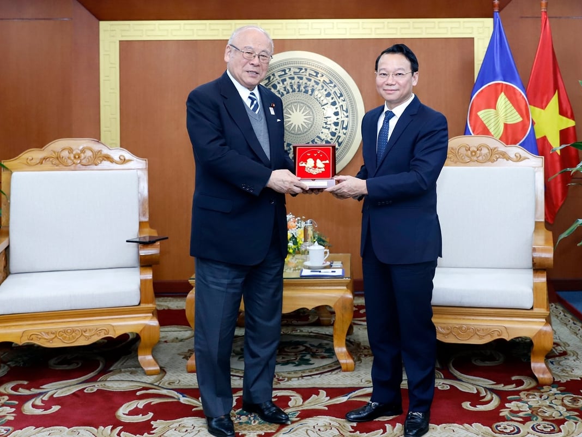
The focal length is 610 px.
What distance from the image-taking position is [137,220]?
3.42 m

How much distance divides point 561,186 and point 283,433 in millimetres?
3011

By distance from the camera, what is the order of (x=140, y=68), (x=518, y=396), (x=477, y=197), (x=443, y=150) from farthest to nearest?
(x=140, y=68) > (x=477, y=197) > (x=518, y=396) > (x=443, y=150)

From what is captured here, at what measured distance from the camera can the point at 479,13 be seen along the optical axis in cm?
458

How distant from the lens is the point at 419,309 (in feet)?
7.29

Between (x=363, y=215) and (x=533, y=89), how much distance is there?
261 centimetres

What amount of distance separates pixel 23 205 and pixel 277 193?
169 centimetres

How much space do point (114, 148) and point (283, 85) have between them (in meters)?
1.73

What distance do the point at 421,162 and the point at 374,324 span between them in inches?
25.6

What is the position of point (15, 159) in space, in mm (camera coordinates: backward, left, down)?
(-3380, 1512, -323)

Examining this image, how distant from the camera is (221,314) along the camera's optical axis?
2.30m

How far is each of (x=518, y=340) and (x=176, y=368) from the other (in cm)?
193

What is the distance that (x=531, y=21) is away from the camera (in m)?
4.58

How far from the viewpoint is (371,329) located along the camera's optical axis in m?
2.35

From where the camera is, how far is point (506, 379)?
2.83 meters

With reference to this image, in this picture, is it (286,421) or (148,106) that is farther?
(148,106)

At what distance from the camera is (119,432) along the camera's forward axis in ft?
7.61

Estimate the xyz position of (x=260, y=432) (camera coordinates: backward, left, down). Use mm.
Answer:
(-2289, 113, 801)

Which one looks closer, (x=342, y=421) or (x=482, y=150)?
(x=342, y=421)

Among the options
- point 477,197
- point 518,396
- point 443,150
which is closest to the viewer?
point 443,150

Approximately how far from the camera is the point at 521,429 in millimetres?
2277

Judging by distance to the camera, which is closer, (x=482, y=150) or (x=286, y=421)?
(x=286, y=421)

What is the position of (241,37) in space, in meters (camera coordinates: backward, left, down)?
(-2.16, 0.17, -0.64)
